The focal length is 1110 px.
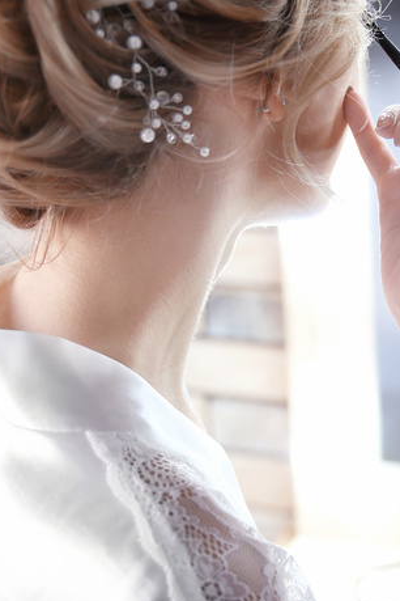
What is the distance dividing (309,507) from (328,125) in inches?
29.1

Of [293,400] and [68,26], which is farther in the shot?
[293,400]

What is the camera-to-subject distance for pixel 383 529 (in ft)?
4.78

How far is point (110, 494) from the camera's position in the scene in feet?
2.27

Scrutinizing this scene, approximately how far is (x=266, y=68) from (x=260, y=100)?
39 mm

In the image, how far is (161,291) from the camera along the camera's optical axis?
817mm

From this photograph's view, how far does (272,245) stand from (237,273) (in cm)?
6

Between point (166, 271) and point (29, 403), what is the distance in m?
0.15

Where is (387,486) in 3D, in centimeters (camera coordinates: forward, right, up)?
(143, 25, -24)

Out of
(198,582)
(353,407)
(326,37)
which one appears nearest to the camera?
(198,582)

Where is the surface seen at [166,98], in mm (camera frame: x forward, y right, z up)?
(728, -21, 130)

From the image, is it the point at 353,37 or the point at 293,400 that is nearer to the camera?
the point at 353,37

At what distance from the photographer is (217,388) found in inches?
57.8

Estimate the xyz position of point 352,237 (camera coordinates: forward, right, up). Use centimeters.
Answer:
(134, 19, 8)

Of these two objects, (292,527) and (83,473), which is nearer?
(83,473)

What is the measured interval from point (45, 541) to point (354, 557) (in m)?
0.84

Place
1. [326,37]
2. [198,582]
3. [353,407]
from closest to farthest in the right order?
[198,582] → [326,37] → [353,407]

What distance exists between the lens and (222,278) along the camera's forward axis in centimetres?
141

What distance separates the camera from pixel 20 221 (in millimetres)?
843

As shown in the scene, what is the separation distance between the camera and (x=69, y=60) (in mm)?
672

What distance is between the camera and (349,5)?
0.81 m

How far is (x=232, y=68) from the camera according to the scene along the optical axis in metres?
0.74

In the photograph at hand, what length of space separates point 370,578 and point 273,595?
720mm
